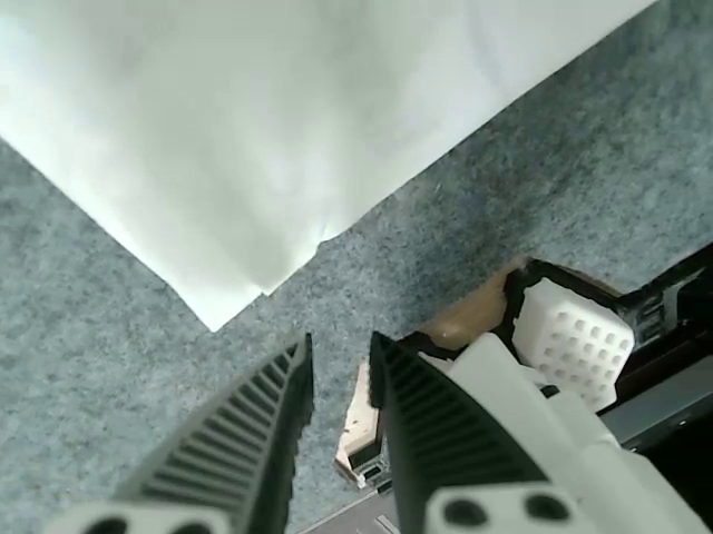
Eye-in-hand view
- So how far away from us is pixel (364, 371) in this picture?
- Pixel (364, 371) sits about 18.9 cm away.
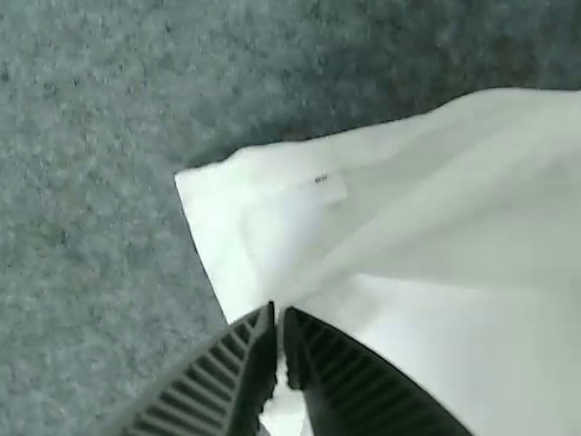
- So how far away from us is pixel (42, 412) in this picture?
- Pixel (42, 412) sits about 23.4 cm away.
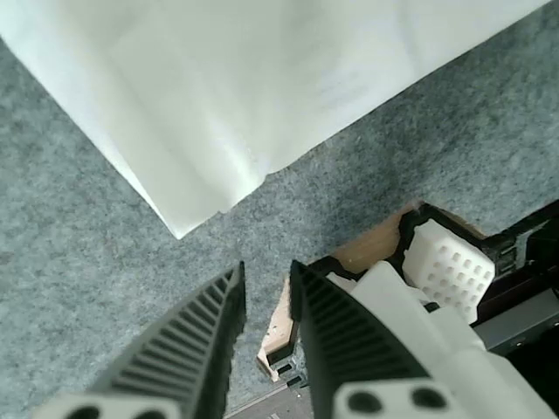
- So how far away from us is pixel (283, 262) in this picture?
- Pixel (283, 262) sits about 17.5 cm away.
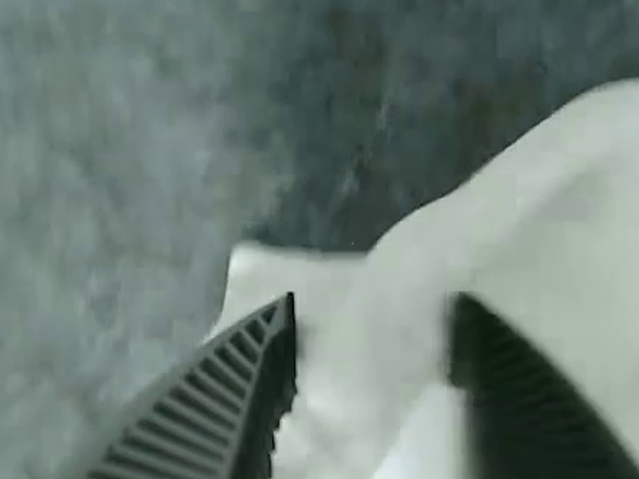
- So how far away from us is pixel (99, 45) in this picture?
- Pixel (99, 45) sits about 15.2 cm away.
